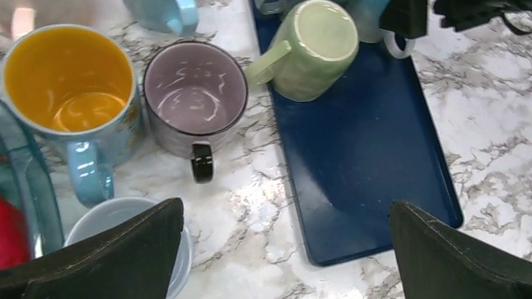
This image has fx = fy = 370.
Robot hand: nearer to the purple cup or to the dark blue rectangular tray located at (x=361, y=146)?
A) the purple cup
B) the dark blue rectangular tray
A) the purple cup

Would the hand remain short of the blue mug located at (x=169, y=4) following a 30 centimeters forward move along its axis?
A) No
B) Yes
A) No

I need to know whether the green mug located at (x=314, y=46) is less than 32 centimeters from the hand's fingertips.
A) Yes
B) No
A) Yes

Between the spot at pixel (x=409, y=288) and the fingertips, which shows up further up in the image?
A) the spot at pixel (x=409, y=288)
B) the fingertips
B) the fingertips

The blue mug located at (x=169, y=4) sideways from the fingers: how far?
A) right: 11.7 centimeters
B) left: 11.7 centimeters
B) left: 11.7 centimeters

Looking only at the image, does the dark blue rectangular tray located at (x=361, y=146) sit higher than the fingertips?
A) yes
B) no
A) yes

